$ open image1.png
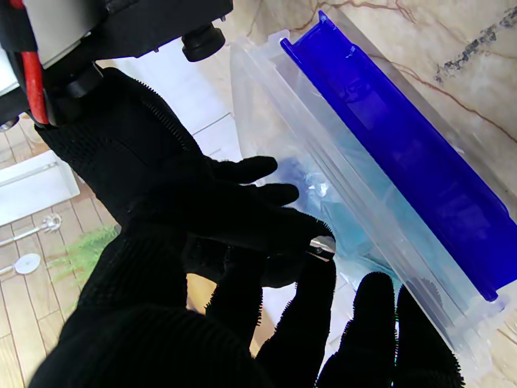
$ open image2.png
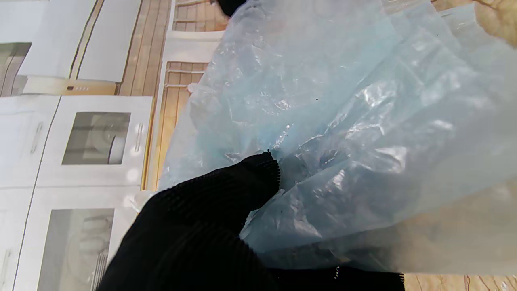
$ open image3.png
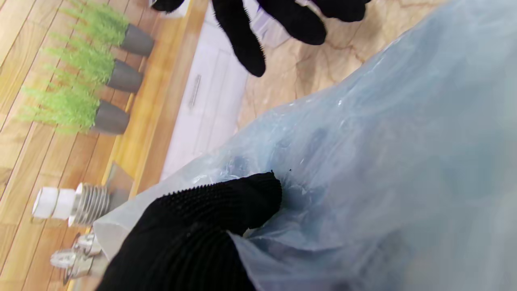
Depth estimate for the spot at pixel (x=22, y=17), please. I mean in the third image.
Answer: 12.7 inches
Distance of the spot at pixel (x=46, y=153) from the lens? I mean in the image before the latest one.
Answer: 18.0 inches
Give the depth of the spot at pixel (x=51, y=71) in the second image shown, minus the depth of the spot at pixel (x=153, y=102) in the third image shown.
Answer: 4.0 inches
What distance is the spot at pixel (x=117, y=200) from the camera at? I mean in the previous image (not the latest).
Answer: 17.2 inches
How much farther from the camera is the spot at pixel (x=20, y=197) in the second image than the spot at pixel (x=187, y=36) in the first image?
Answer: 12.4 inches
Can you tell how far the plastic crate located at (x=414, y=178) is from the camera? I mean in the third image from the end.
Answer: 4.8 inches
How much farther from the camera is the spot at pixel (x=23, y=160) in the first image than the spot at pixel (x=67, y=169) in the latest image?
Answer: 7.0 inches
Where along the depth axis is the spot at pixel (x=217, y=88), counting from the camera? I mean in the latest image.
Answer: 19.4 inches
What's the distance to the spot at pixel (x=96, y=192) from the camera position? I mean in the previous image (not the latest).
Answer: 17.2 inches
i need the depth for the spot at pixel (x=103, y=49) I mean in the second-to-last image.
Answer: 22.5 inches
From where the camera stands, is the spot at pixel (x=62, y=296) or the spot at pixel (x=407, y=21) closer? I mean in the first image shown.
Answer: the spot at pixel (x=407, y=21)
